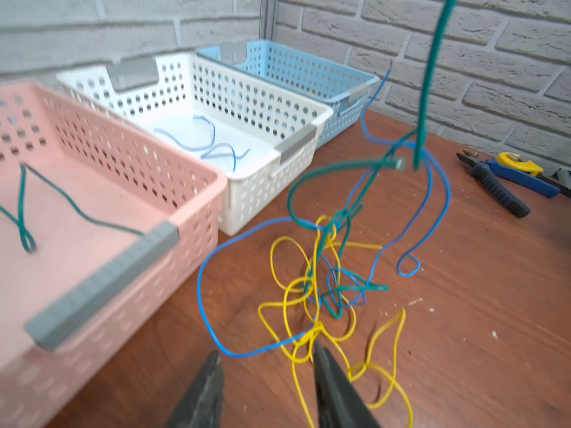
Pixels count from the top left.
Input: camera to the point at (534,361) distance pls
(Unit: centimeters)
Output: 21.9 centimeters
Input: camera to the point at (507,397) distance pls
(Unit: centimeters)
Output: 19.5 centimeters
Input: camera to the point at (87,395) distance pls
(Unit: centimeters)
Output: 14.8 centimeters
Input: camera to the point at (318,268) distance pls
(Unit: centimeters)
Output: 24.8 centimeters
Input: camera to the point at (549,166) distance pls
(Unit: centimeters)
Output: 50.3 centimeters
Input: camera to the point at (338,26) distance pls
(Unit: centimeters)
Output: 59.0 centimeters
